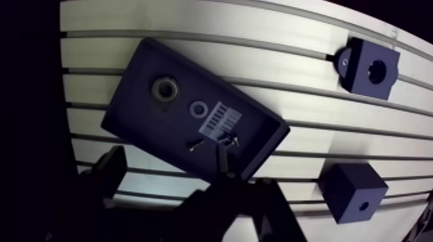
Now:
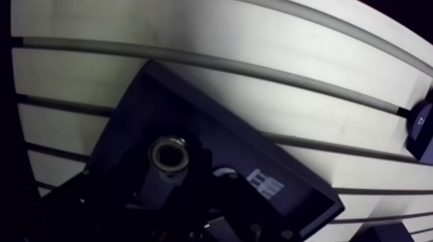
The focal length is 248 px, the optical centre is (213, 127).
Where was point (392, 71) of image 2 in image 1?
[308, 28]
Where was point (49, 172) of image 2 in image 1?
[80, 123]
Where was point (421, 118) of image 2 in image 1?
[346, 60]
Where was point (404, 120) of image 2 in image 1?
[331, 63]
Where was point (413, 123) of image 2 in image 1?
[338, 64]
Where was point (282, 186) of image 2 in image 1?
[240, 115]
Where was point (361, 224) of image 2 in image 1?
[324, 160]
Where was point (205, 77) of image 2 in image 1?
[180, 44]
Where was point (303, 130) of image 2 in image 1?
[248, 73]
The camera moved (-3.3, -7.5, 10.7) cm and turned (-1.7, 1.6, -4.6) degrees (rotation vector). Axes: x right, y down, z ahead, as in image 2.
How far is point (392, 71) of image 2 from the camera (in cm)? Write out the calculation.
Match in image 1: (308, 28)
Lens distortion: too large to triangulate
Estimated depth ≈ 16.7 cm
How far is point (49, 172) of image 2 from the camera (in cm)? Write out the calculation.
Match in image 1: (80, 123)
Lens distortion: too large to triangulate
Estimated depth ≈ 20.4 cm
